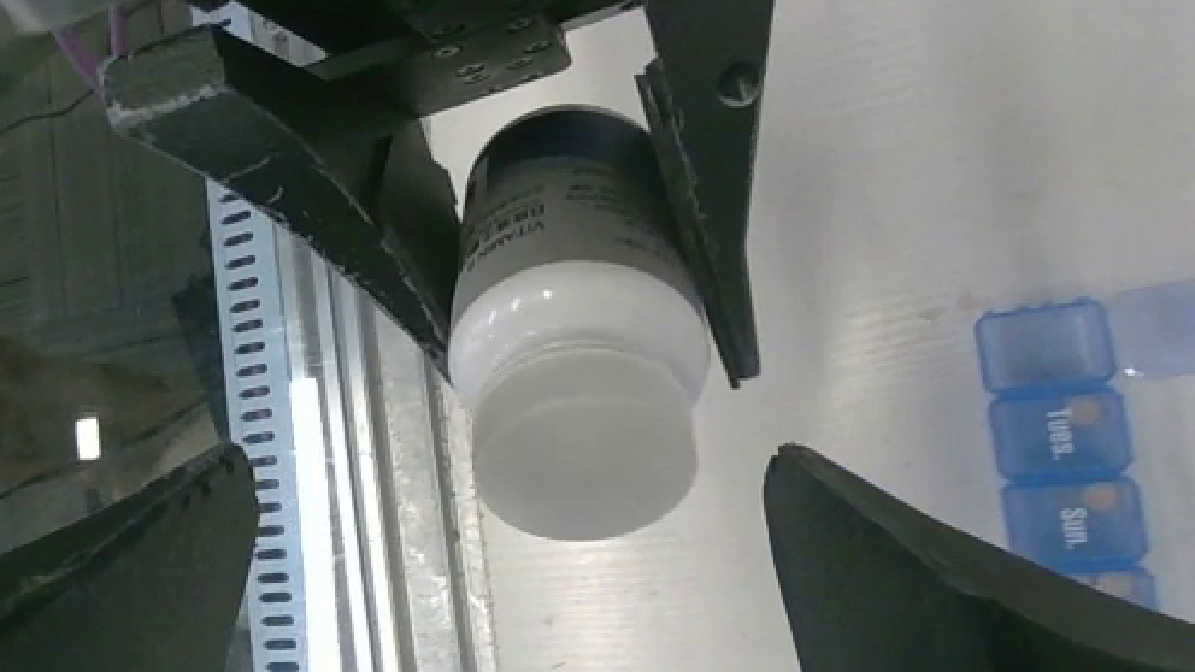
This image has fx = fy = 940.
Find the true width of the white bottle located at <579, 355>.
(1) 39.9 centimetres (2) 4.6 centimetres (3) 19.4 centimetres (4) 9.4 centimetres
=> (2) 4.6 centimetres
